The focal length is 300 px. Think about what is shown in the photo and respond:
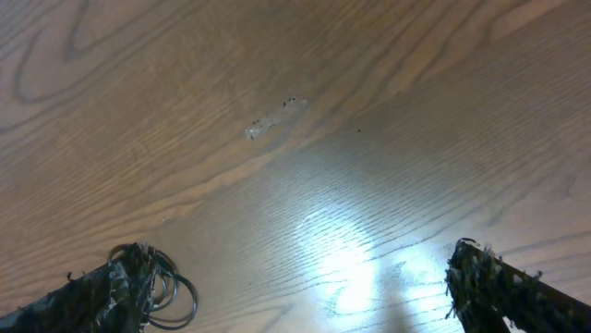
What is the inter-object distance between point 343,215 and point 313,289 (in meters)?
0.114

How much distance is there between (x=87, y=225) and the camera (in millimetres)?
434

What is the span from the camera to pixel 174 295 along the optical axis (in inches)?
17.29

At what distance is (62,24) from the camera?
1.176 feet

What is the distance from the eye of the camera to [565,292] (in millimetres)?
337

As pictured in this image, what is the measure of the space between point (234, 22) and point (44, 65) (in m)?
0.259

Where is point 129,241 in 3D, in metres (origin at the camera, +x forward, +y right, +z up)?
(0.428, -0.234, -0.110)

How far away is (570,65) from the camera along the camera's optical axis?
0.280m

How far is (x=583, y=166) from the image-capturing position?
0.986 feet

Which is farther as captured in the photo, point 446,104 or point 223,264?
point 223,264

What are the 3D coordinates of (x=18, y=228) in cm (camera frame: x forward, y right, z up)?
(45.9, -42.4, -9.8)

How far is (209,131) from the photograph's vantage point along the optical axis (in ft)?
1.187

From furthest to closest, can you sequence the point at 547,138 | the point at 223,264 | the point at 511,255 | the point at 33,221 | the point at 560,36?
1. the point at 33,221
2. the point at 223,264
3. the point at 511,255
4. the point at 547,138
5. the point at 560,36

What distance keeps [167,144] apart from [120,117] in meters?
0.071

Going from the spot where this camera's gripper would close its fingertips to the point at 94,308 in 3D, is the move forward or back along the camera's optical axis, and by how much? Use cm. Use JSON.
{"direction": "back", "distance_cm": 2.4}

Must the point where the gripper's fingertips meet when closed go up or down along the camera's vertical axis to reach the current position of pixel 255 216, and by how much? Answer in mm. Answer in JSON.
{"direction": "down", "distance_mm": 31}

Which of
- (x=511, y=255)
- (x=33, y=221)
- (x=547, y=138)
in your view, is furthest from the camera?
(x=33, y=221)

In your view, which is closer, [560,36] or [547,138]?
[560,36]

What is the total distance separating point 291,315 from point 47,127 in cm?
42.0

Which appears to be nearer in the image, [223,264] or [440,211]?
[440,211]

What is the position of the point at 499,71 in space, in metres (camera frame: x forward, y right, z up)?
(0.292, 0.203, 0.092)

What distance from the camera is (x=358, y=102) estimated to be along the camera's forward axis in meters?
0.323

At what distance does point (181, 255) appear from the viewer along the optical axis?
0.418 metres

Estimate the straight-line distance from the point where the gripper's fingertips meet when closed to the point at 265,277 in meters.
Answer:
0.331

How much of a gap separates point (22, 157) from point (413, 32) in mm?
534

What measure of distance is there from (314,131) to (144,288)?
10.52 inches

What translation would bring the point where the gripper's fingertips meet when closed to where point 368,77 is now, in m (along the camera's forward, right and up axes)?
(0.219, 0.080, 0.127)
